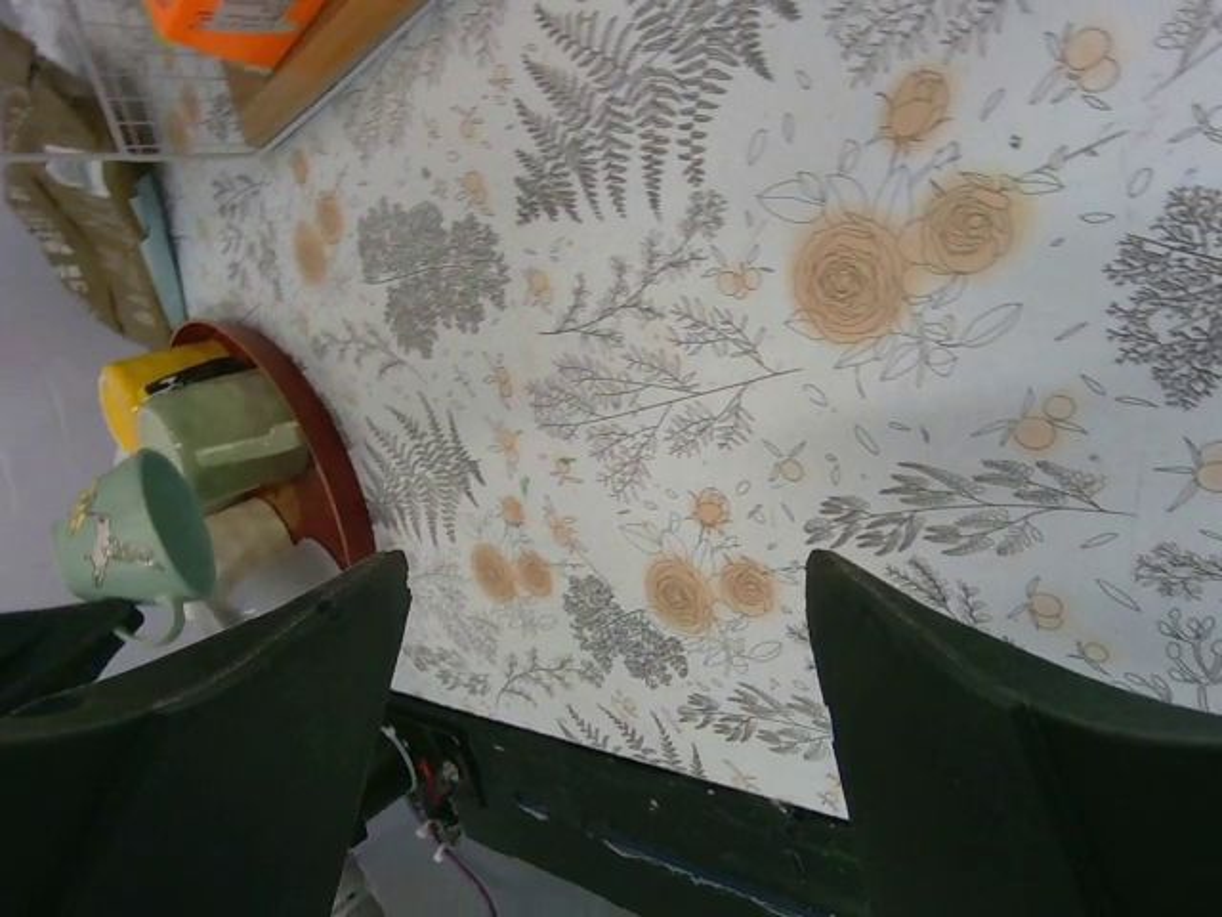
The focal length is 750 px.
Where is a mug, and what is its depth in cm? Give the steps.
Position in the image: (130, 539)
Edges: (82, 494), (203, 599)
Size in pixels = sqrt((203 - 82)^2 + (599 - 494)^2) = 160 px
Physical size ≈ 8.6 cm
Distance from the camera = focal length * physical size / size in pixels = 750 * 8.6 / 160 = 40.3 cm
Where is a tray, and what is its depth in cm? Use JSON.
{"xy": [340, 488], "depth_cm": 52.7}
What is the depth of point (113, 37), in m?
0.567
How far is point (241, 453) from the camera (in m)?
0.519
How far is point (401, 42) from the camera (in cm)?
36.2
